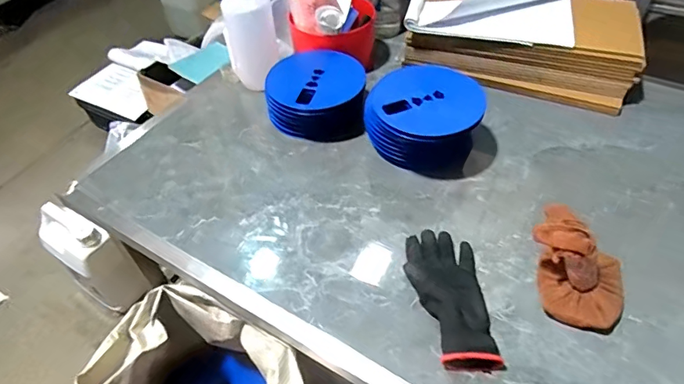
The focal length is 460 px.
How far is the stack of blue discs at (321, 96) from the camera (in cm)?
84.0
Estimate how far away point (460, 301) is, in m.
0.57
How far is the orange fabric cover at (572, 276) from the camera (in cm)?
56.3
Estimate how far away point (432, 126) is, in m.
0.71
